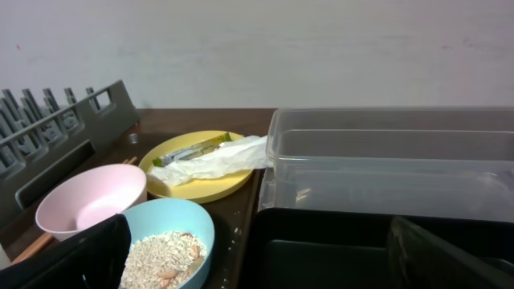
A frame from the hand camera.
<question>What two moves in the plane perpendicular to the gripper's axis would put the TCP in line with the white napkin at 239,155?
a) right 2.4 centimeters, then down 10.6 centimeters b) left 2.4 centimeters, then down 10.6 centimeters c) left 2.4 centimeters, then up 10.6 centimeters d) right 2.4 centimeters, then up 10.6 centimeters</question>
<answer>b)</answer>
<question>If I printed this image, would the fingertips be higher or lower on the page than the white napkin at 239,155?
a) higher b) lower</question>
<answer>b)</answer>
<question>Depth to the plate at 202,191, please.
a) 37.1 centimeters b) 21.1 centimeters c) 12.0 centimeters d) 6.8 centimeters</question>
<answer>a)</answer>
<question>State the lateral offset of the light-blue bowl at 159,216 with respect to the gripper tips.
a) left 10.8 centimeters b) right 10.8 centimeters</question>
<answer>a)</answer>
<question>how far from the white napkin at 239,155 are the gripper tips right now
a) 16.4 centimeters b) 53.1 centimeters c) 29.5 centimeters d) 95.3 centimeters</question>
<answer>c)</answer>
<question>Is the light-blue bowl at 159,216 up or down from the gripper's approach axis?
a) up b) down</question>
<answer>b)</answer>
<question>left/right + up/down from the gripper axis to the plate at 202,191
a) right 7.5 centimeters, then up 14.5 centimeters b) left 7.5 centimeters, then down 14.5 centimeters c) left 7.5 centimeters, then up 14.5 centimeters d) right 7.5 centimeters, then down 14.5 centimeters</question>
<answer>b)</answer>
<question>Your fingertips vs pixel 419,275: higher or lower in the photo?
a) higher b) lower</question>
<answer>a)</answer>
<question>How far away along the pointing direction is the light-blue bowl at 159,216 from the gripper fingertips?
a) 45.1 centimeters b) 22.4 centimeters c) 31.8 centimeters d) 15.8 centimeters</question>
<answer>d)</answer>
